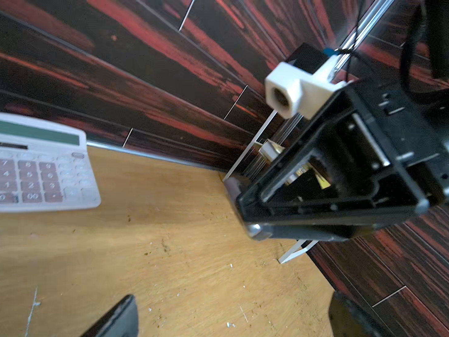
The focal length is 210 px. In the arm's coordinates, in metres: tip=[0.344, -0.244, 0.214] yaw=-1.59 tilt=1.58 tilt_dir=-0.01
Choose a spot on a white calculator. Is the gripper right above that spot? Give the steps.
White calculator: at (37, 162)
Where the gripper would land: below the image
Error right in the image ≈ -0.223 m
Error up in the image ≈ 0.221 m
Image right, in the arm's axes = (cos(yaw), sin(yaw)) = (cos(-1.59), sin(-1.59)) = (-0.019, -1.000)
Image up, in the arm's axes = (-sin(yaw), cos(yaw)) = (1.000, -0.019)
Move = error right × image right + error up × image up = -0.223 × (-0.019, -1.000) + 0.221 × (1.000, -0.019) = (0.225, 0.219) m
Goal = tip + move = (0.344, -0.244) + (0.225, 0.219) = (0.569, -0.025) m
Distance to move = √(0.225² + 0.219²) = 0.314 m
Lined up (within 0.02 m)? 0.314 ≥ 0.02, so no
